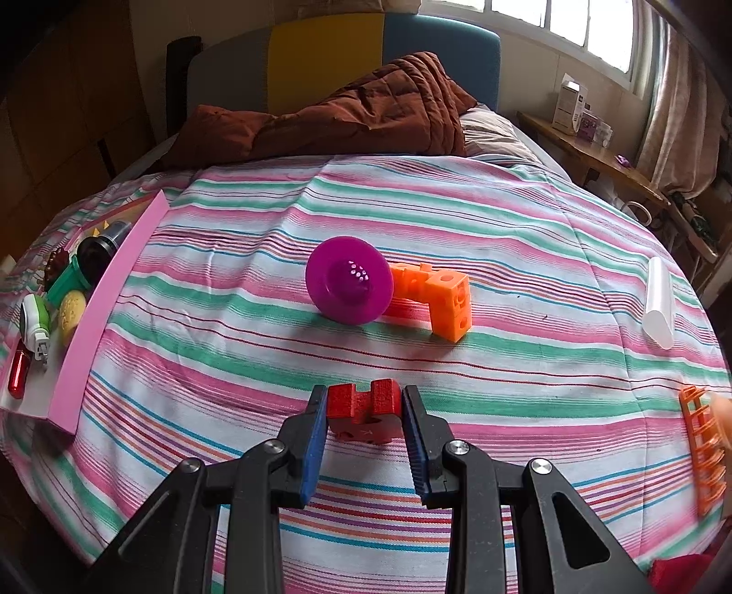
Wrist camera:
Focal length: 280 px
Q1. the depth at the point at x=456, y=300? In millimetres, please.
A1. Approximately 153 millimeters.

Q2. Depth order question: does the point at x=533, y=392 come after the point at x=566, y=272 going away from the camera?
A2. No

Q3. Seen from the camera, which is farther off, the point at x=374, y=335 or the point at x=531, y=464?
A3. It would be the point at x=374, y=335.

